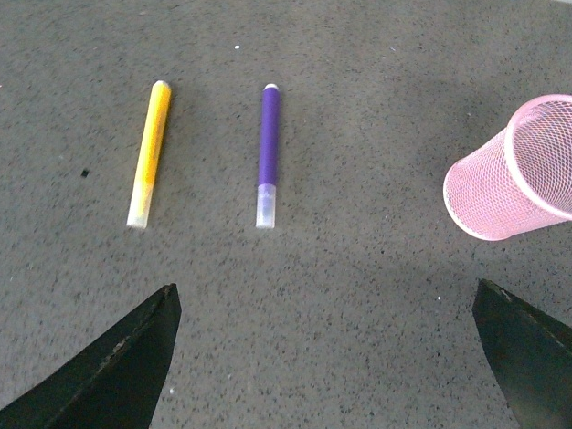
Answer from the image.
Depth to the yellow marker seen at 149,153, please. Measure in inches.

12.0 in

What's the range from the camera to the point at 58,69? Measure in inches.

13.3 in

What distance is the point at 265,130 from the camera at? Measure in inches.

12.6 in

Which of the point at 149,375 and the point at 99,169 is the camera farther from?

the point at 99,169

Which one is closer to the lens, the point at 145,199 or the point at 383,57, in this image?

the point at 145,199

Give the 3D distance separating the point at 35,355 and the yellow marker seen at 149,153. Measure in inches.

6.9 in

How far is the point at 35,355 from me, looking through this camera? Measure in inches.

10.4 in

